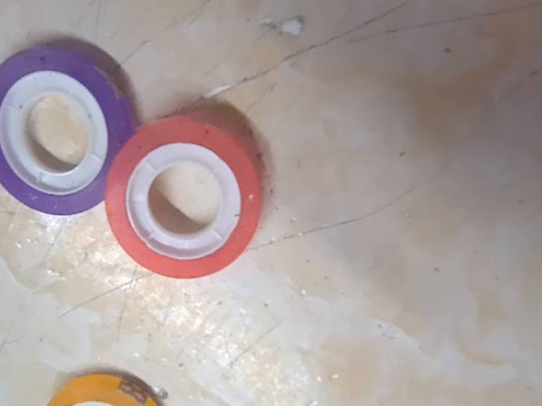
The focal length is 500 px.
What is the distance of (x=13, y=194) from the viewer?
18.8 centimetres

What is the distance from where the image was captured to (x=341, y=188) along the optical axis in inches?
7.37

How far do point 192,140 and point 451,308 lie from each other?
114mm

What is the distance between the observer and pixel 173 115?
183mm

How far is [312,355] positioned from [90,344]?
0.093 m

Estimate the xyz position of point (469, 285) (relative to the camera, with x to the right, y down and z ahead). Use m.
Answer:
(0.074, 0.030, 0.192)

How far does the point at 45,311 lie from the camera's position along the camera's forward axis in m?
0.198

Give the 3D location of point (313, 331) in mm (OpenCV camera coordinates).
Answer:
(17, 49, 197)

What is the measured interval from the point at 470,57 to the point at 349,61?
0.132 ft

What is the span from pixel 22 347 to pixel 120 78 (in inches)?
4.46

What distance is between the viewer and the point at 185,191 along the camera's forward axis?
188 millimetres

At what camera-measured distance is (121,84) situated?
183 mm

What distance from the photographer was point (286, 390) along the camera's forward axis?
20.1 cm

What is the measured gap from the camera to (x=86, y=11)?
0.588 ft

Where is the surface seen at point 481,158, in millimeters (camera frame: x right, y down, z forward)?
(74, -14, 184)

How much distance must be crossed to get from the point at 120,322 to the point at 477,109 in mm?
154

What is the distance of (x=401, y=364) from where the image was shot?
7.79 inches
